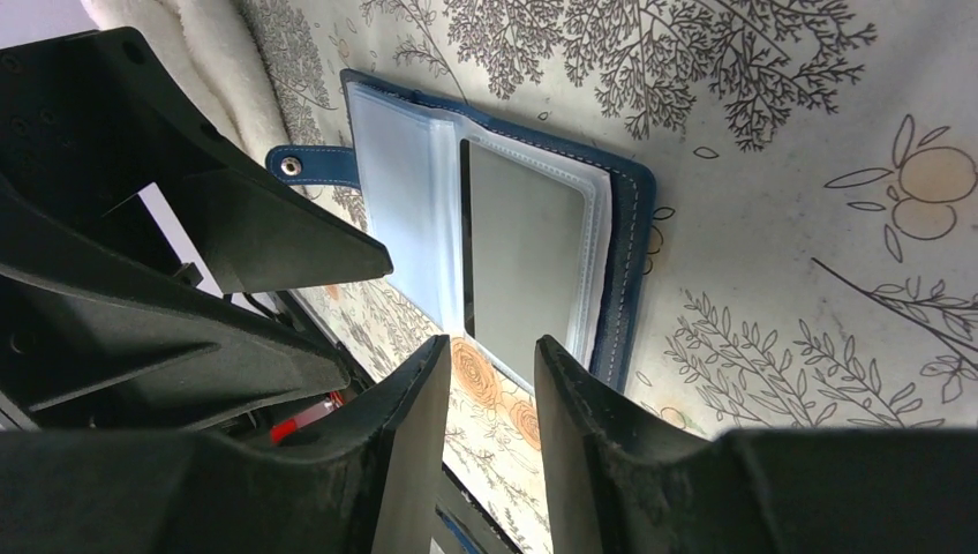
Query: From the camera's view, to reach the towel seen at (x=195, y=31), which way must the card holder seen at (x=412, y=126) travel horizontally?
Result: left
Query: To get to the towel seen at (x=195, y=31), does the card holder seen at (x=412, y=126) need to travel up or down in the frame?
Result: up
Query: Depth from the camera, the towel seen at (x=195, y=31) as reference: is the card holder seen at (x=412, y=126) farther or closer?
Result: closer
